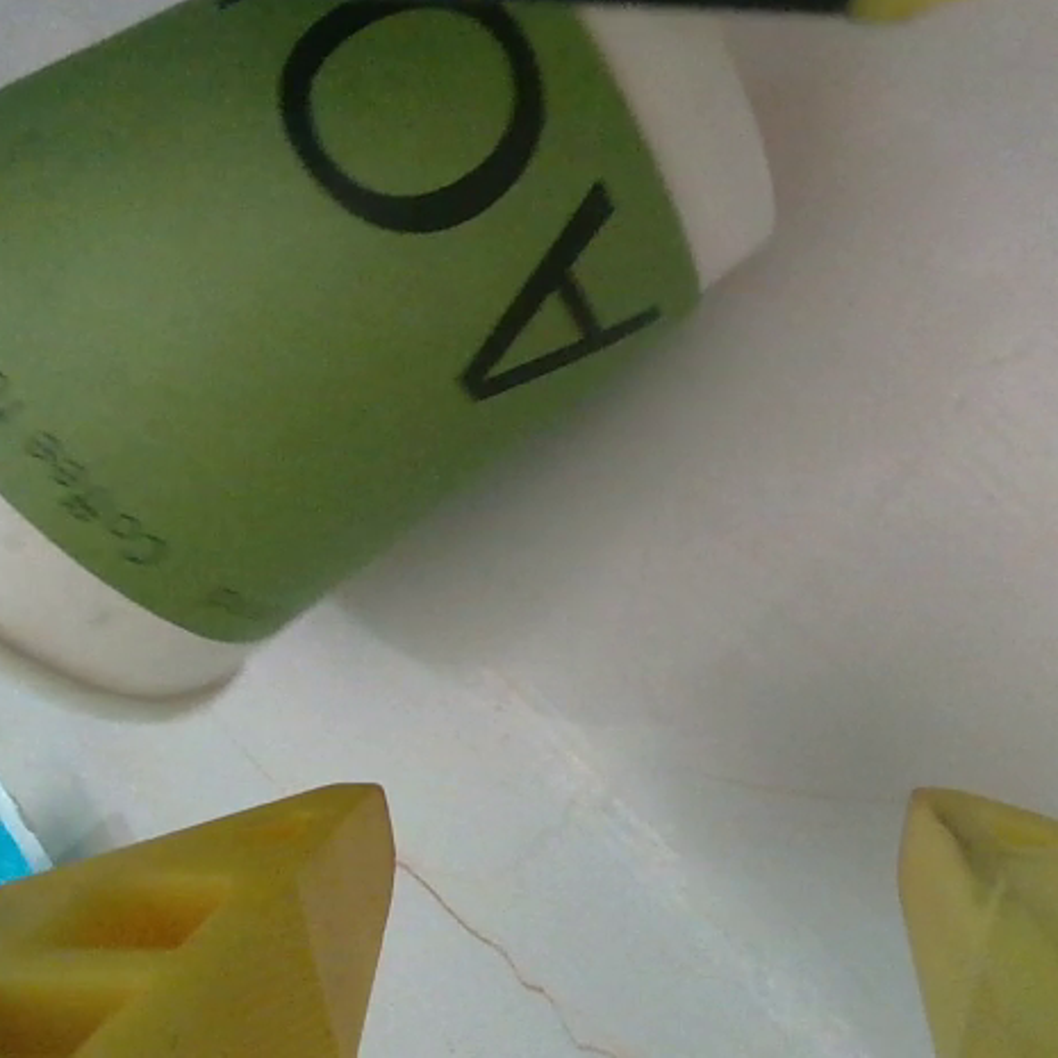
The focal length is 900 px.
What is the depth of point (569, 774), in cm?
15.7
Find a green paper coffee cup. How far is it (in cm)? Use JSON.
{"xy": [262, 267], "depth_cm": 9.6}
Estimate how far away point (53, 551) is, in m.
0.101
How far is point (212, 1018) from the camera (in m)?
0.058
